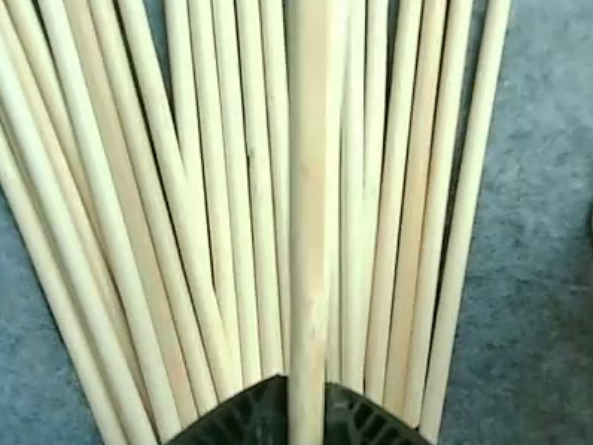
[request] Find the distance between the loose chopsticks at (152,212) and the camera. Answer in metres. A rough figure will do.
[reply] 0.17
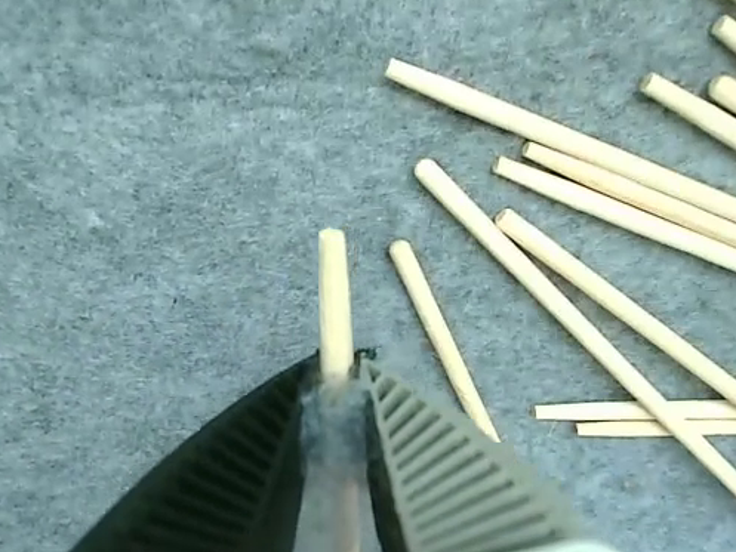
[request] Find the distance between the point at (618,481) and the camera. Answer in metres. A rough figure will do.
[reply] 0.21
